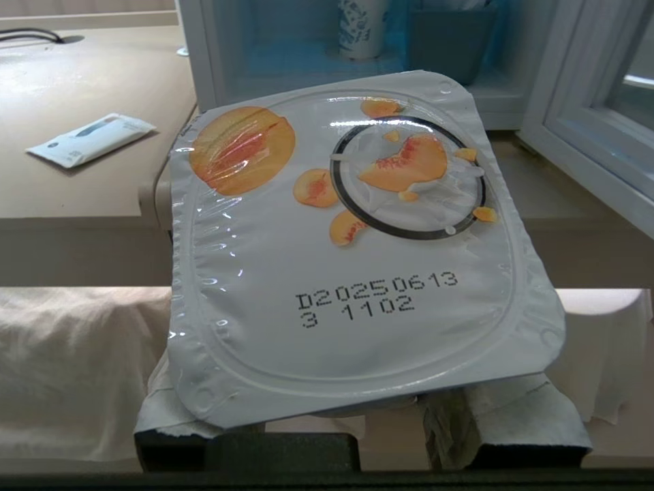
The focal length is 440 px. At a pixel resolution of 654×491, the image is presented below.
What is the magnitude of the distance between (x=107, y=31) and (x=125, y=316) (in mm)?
617

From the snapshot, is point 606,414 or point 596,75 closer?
point 596,75

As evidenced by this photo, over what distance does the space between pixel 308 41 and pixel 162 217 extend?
349 mm

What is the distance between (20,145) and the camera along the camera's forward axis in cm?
50.6

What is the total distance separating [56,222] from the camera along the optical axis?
1.320 feet

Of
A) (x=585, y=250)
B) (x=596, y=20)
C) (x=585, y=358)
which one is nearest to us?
(x=596, y=20)

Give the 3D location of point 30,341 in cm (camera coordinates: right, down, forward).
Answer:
(-49.3, 15.9, 69.9)

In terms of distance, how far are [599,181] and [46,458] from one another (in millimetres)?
901

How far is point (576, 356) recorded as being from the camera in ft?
2.26

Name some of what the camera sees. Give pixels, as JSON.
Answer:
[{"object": "cup", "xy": [360, 258]}]

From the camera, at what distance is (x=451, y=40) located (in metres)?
0.45

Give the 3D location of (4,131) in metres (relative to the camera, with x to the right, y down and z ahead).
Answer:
(-0.414, -0.147, 0.537)

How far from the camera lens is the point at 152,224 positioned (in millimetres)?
405

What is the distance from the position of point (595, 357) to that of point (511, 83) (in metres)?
0.44

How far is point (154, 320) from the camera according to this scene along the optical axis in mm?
690

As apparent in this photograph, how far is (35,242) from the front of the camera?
16.39 inches

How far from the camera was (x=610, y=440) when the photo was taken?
766 millimetres
